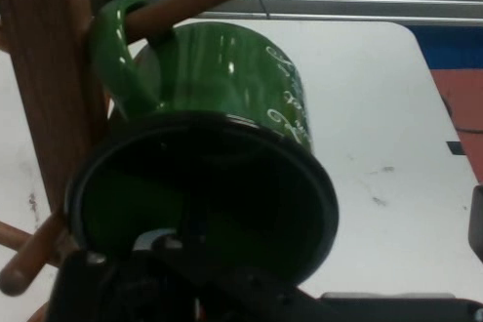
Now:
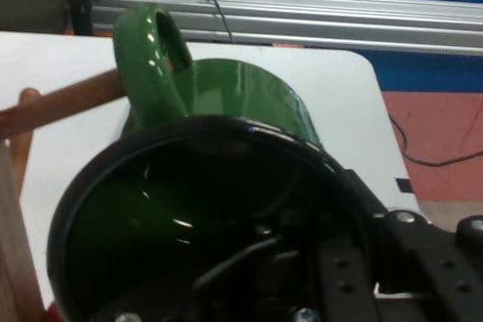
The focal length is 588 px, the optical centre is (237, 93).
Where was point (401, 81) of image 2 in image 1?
[439, 58]
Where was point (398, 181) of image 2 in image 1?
[449, 143]
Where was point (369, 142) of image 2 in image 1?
[416, 108]
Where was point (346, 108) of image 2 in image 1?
[391, 76]
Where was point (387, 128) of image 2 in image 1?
[434, 94]
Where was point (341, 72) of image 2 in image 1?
[383, 42]
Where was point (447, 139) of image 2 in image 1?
out of view
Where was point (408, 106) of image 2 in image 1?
[446, 84]
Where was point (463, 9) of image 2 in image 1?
out of view
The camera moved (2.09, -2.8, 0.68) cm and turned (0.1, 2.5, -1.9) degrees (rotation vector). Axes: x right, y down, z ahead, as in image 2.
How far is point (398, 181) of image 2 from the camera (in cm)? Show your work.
Match in image 1: (449, 143)
Lens distortion: small
Without the rotation = (449, 143) rotated by (-0.1, -2.5, 1.9) degrees = (419, 150)
Parallax in y = 150 − 181 = -31 px
Pixels from centre = 150 − 93 = 57 px
Depth = (focal length × move down − pixels from centre × move ahead) ÷ parallax = (588 × (-2.8) − 57 × 0.68) ÷ (-31) = (-1646.4 − 38.76) ÷ (-31) = -1685.16 ÷ (-31) = 54.4 cm
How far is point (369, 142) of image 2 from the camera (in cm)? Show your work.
Match in image 1: (416, 108)
Lens distortion: small
Without the rotation = (416, 108) rotated by (-0.1, -2.5, 1.9) degrees = (388, 114)
Parallax in y = 114 − 142 = -28 px
Pixels from centre = 114 − 93 = 21 px
Depth = (focal length × move down − pixels from centre × move ahead) ÷ parallax = (588 × (-2.8) − 21 × 0.68) ÷ (-28) = (-1646.4 − 14.28) ÷ (-28) = -1660.68 ÷ (-28) = 59.3 cm
